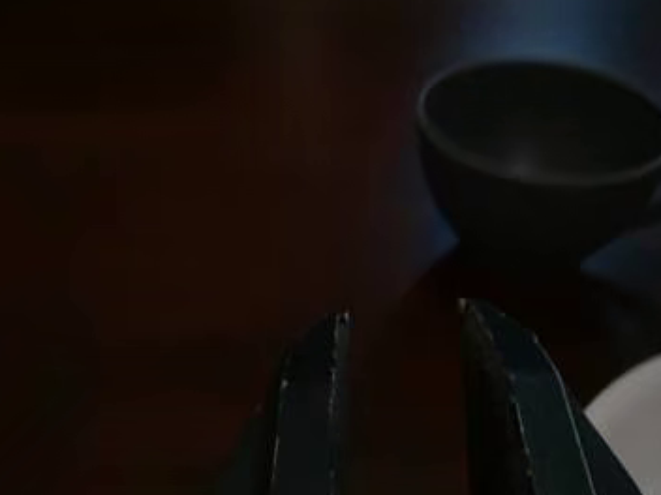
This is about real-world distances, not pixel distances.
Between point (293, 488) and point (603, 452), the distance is 30 mm.
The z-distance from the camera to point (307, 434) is 75 mm.
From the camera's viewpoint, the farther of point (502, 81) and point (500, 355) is point (502, 81).
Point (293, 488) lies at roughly 69 mm from the camera.
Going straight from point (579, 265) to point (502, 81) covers 87 mm.
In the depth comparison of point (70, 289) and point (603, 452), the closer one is point (603, 452).
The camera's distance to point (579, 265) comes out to 318 mm.
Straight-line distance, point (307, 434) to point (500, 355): 25 mm.
